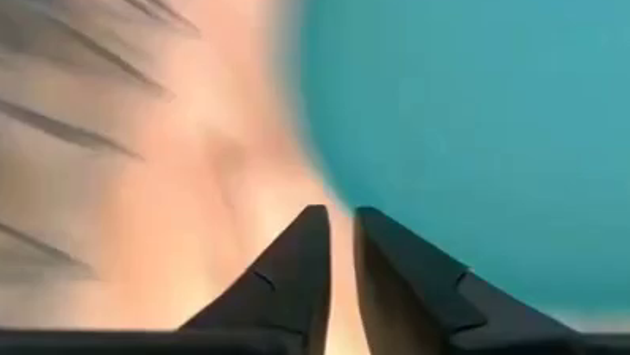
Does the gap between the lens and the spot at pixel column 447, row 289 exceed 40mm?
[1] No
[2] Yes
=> [2] Yes
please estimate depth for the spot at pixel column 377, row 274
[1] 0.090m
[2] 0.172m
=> [1] 0.090m
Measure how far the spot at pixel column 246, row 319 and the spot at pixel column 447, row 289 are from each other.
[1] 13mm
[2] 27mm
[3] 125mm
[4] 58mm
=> [2] 27mm
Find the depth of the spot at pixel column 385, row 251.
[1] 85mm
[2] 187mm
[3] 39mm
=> [1] 85mm
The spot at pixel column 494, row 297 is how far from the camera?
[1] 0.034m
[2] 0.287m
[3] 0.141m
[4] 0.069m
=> [4] 0.069m
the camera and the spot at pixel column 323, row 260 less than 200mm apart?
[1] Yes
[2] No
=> [1] Yes
